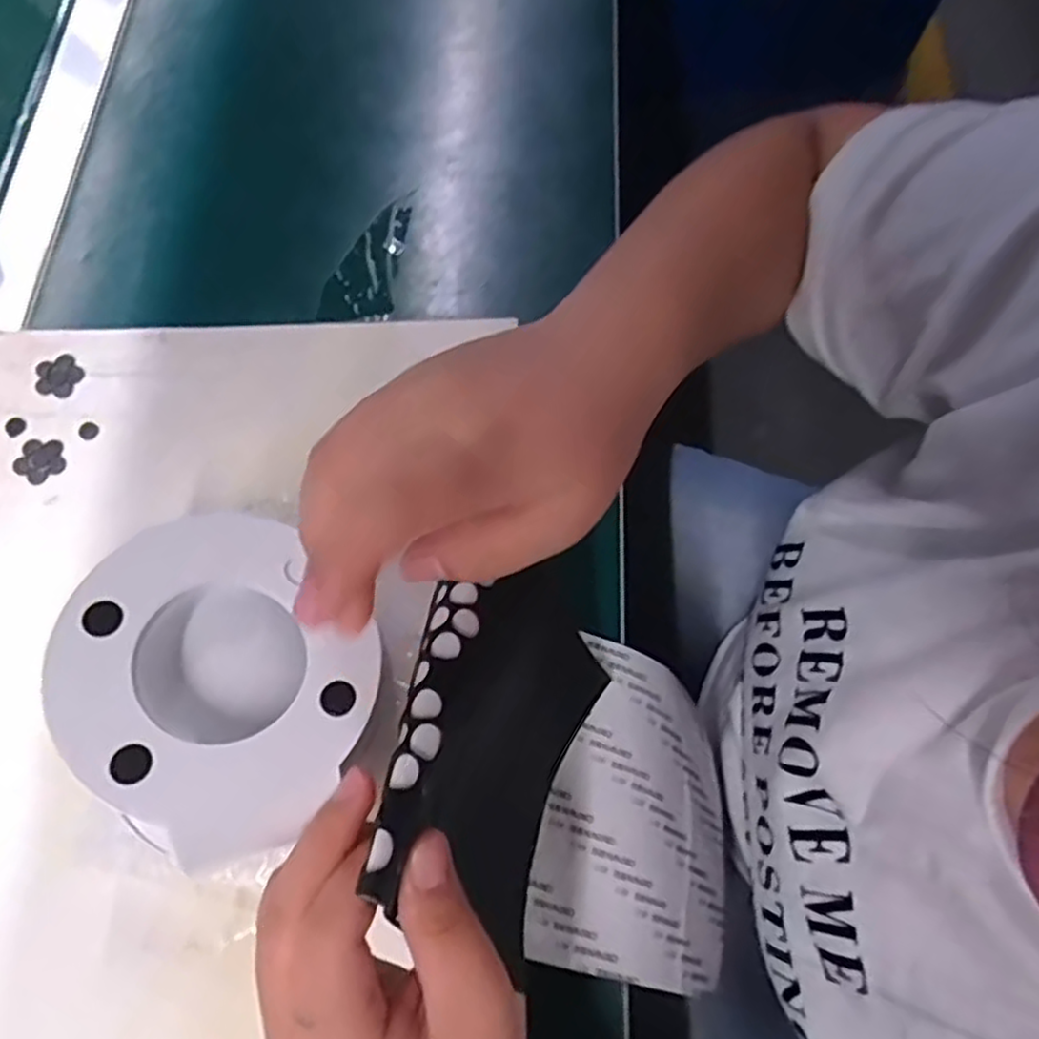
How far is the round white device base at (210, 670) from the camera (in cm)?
22.5
